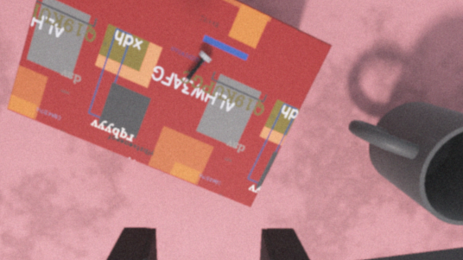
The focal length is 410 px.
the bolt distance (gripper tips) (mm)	122
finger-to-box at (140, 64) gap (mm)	131
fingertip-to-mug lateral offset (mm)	191 right
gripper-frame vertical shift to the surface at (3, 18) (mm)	78 up
